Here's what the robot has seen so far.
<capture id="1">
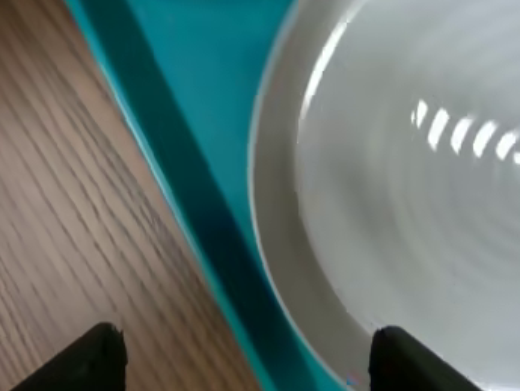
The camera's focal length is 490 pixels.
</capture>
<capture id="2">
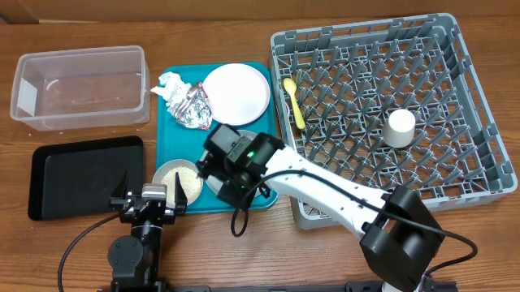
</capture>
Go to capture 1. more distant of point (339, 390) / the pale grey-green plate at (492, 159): point (339, 390)
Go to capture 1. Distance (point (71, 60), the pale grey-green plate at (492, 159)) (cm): 15
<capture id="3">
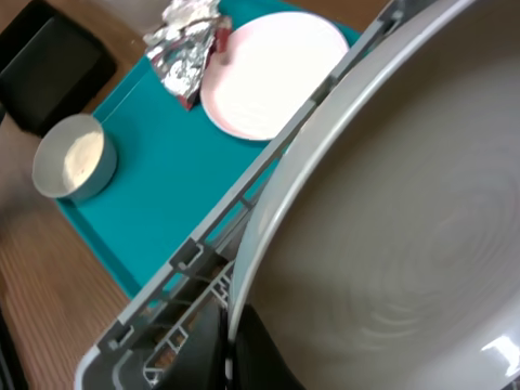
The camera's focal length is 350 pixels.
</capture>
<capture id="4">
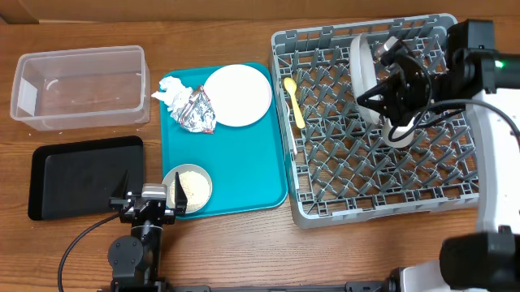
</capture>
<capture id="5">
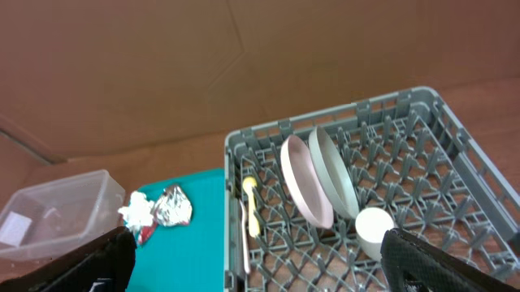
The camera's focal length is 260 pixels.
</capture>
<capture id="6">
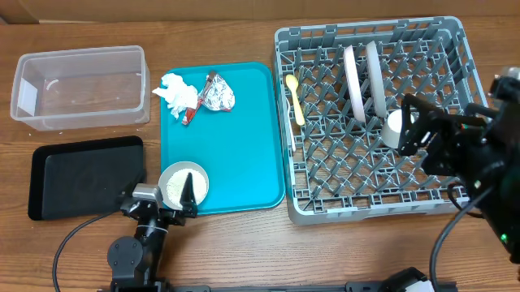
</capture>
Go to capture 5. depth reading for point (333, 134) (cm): 66
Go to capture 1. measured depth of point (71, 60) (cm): 17
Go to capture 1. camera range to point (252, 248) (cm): 18
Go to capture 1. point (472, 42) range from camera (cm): 15
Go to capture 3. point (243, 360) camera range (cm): 6
